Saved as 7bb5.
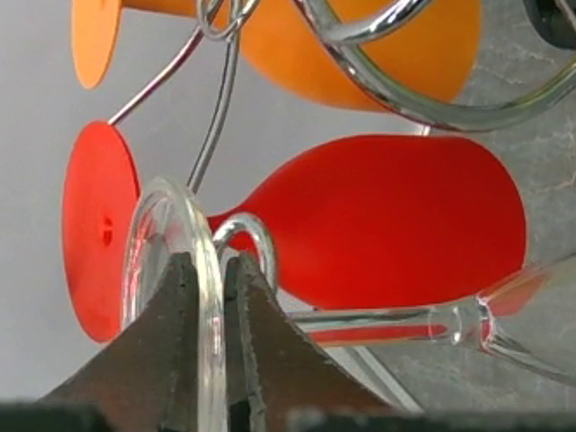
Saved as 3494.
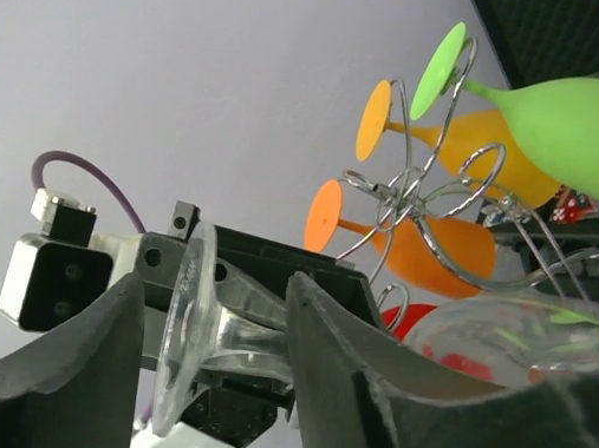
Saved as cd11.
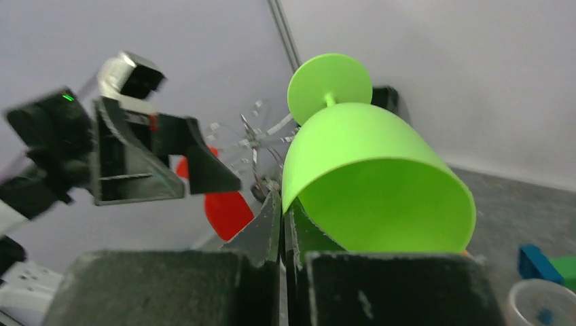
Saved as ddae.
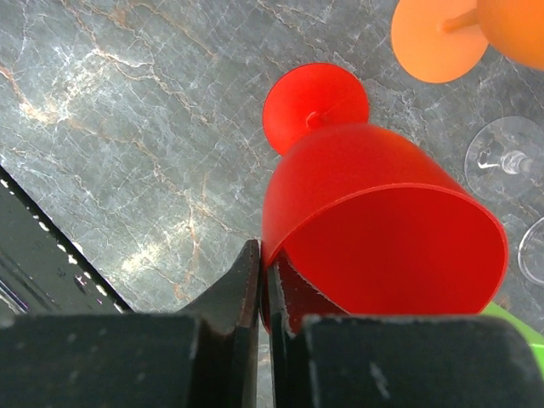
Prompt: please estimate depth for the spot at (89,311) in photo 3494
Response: Maybe 10.5 cm.

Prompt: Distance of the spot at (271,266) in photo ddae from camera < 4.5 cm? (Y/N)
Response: N

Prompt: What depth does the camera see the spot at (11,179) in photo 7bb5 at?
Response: Its depth is about 60.7 cm.

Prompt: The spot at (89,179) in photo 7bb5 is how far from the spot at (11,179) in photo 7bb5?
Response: I get 38.7 cm.

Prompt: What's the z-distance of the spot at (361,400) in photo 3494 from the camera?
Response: Close to 7.4 cm.

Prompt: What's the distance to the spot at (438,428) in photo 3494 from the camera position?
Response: Its depth is about 5.0 cm.

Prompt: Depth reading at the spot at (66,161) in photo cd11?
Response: It's about 33.5 cm away.

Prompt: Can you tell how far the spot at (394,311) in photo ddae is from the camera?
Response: It's about 15.3 cm away.

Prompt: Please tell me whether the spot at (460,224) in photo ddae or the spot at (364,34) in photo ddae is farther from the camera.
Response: The spot at (364,34) in photo ddae lies farther out.

